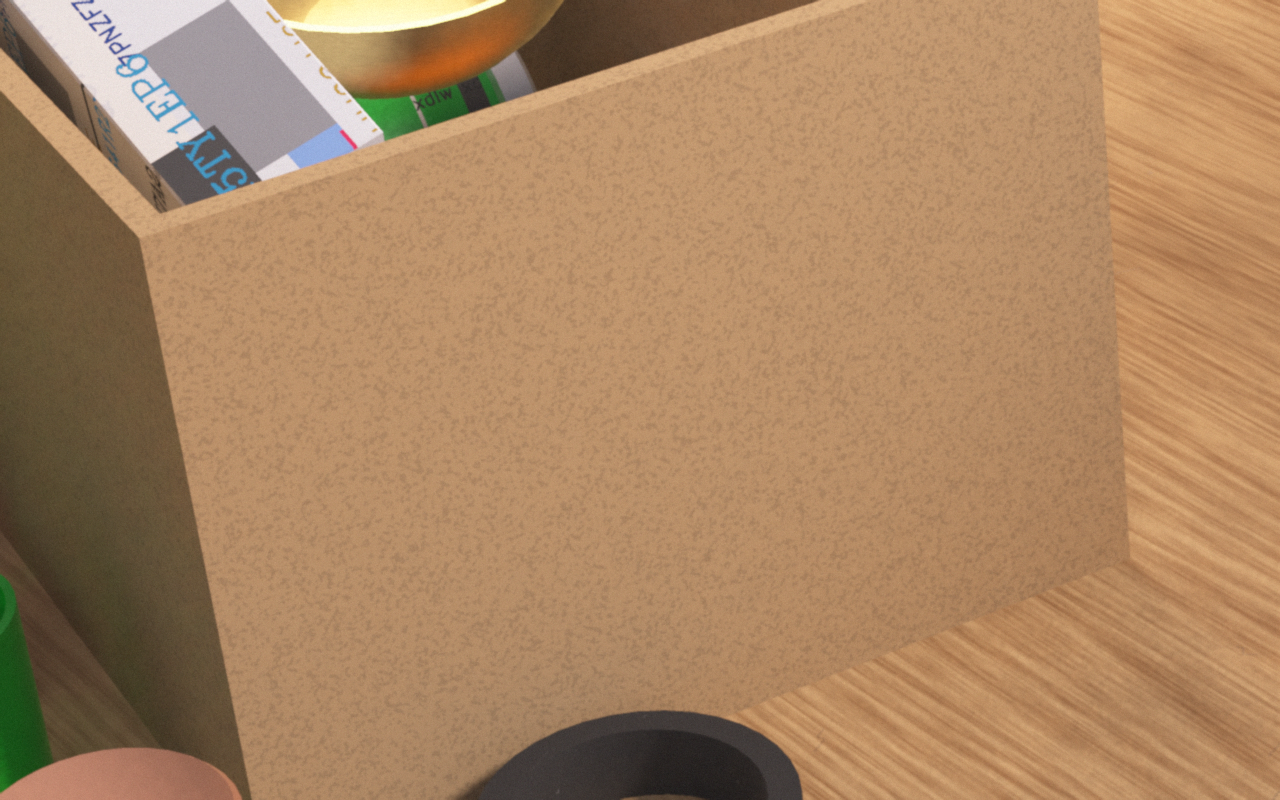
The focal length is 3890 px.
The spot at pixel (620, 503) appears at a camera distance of 1.142 metres.
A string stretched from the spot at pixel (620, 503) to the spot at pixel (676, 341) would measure 0.052 metres.
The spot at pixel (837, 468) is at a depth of 1.174 metres.
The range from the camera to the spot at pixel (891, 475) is 1.185 metres.
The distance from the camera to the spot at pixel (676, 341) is 1.127 metres.
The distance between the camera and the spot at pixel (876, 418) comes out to 1.173 metres.
